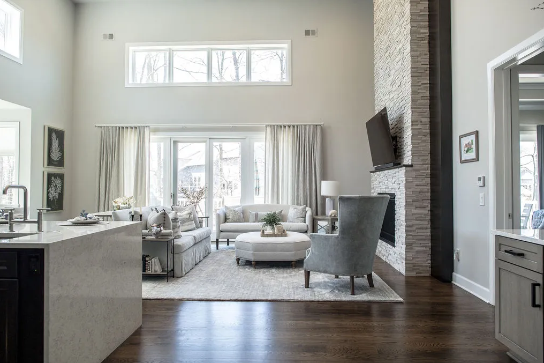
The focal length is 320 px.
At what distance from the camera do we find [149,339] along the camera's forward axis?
2.43 metres

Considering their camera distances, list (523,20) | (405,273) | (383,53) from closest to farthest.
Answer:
(523,20)
(405,273)
(383,53)

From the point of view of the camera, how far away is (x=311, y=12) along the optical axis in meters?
6.91

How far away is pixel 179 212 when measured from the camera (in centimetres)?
547

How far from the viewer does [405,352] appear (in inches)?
87.7

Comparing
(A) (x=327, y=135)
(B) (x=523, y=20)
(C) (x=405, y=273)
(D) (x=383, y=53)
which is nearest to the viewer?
(B) (x=523, y=20)

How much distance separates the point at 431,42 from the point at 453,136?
1.30m

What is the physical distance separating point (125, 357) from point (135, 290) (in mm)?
514

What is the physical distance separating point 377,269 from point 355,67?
4373 mm

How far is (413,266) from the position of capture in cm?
424

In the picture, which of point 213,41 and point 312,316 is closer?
point 312,316

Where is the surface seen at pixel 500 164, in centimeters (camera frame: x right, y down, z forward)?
(223, -16, 309)

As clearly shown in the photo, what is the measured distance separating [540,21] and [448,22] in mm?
1593

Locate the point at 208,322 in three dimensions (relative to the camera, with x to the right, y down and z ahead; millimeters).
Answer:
(-547, 1214, 2741)

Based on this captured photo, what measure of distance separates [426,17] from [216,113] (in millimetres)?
4327

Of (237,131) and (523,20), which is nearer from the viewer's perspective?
(523,20)

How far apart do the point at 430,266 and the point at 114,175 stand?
627 centimetres

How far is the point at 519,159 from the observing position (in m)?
3.06

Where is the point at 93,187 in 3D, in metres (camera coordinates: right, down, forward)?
(-3.95, 0.14, 7.05)

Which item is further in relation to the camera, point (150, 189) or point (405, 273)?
point (150, 189)

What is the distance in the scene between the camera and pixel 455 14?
3.87m

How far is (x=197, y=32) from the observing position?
7.01 m

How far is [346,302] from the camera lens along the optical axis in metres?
3.24
